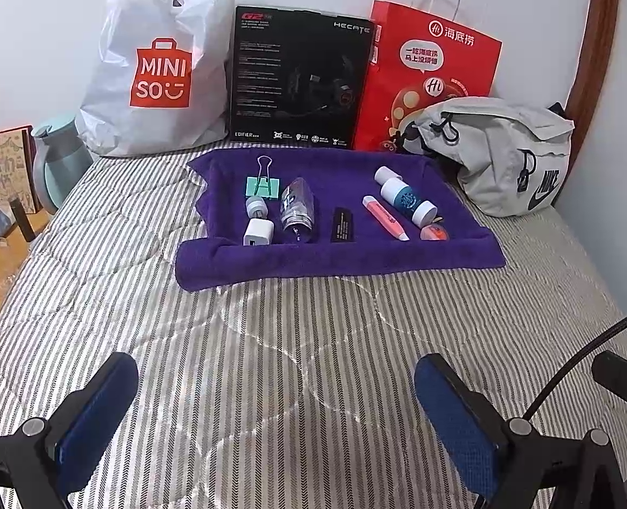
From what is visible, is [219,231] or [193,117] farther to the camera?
[193,117]

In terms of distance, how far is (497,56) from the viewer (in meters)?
0.44

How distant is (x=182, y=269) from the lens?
0.28m

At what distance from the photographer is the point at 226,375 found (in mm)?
244

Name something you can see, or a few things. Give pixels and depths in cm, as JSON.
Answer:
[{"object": "striped mattress", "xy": [282, 372], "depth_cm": 25.6}]

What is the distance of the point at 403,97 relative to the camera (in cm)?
47.8

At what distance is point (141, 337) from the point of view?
0.831 feet

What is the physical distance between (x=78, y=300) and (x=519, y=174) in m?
0.61

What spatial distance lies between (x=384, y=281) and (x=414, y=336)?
2.79 inches

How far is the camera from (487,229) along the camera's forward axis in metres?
0.39

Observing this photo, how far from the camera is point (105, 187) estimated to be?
39.9 centimetres

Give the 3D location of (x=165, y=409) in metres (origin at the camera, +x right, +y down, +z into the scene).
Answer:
(-0.109, 0.118, 0.213)

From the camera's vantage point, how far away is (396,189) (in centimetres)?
42.5

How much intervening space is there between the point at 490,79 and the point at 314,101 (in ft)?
1.07

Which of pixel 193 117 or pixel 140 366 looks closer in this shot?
pixel 140 366

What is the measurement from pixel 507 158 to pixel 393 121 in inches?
7.66

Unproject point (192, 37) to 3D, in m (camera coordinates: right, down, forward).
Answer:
(-0.156, -0.300, 0.362)

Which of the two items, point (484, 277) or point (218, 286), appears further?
point (484, 277)
